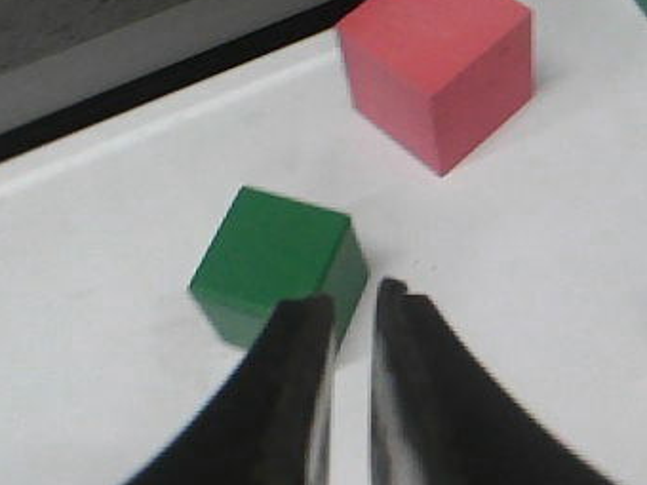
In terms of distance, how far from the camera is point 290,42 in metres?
0.48

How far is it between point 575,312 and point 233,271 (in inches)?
5.37

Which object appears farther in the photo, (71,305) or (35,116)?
(35,116)

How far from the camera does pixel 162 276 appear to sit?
1.379 ft

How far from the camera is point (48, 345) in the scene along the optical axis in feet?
1.36

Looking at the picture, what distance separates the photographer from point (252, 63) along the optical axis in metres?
0.47

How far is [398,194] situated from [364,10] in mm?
83

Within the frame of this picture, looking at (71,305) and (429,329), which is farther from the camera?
(71,305)

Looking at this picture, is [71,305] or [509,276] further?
[71,305]

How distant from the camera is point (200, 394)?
0.39m

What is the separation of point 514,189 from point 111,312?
0.18 m

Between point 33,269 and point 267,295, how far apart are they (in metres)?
0.14

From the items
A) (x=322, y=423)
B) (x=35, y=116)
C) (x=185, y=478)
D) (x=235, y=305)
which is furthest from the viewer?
(x=35, y=116)

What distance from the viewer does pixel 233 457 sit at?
8.0cm

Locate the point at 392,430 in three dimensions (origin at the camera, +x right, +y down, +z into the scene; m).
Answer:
(0.007, 0.020, 0.102)

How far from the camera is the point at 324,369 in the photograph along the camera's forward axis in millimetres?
108

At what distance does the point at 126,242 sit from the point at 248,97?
9.3 centimetres

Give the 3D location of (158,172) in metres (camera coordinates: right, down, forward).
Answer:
(-0.079, -0.034, 0.449)

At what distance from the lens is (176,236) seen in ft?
1.41

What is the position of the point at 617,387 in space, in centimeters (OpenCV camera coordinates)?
(11.0, 5.4, 35.6)

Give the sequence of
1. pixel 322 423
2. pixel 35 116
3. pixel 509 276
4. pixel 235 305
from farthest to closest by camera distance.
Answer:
pixel 35 116, pixel 509 276, pixel 235 305, pixel 322 423

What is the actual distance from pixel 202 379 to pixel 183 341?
2.0 cm

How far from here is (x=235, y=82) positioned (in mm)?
466
